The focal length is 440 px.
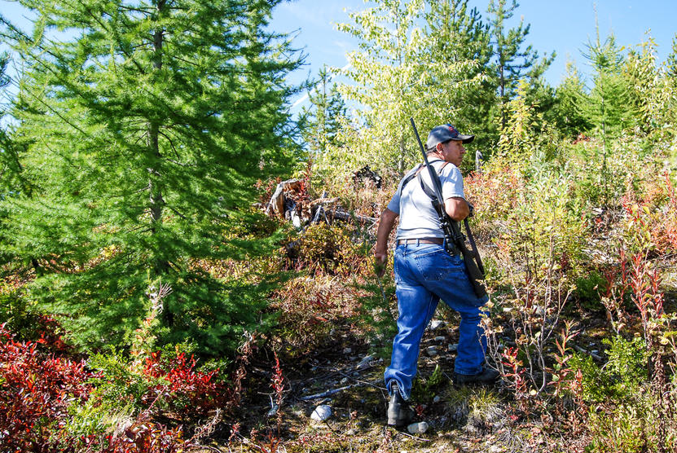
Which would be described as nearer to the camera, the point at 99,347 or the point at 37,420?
the point at 37,420

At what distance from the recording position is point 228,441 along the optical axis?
121 inches

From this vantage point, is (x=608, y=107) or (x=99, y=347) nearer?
(x=99, y=347)

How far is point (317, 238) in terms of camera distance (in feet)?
22.1

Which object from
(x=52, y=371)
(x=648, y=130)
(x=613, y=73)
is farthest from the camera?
(x=613, y=73)

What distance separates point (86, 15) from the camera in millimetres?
3499

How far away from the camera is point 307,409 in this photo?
140 inches

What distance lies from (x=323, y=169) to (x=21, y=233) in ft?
23.9

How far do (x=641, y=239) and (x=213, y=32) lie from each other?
3821mm

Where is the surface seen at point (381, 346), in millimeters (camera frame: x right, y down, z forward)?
(412, 1132, 4151)

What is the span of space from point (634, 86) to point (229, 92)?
8622 mm

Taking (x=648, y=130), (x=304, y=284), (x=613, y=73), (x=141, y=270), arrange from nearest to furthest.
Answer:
(x=141, y=270) < (x=304, y=284) < (x=648, y=130) < (x=613, y=73)

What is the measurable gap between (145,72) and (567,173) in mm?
6168

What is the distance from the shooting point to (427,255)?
3.08 metres

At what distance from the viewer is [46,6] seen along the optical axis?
3.56 meters

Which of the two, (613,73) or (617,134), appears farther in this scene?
(613,73)

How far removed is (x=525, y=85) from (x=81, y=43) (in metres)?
6.93

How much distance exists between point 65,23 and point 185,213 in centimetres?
176

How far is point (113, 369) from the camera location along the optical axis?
3.18m

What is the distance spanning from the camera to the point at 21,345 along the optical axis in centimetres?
346

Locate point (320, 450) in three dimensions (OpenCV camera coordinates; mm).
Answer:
(-117, 1526, 3024)

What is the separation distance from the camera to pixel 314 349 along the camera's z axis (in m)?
4.70

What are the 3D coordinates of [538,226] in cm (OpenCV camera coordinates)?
(204, 0, 438)
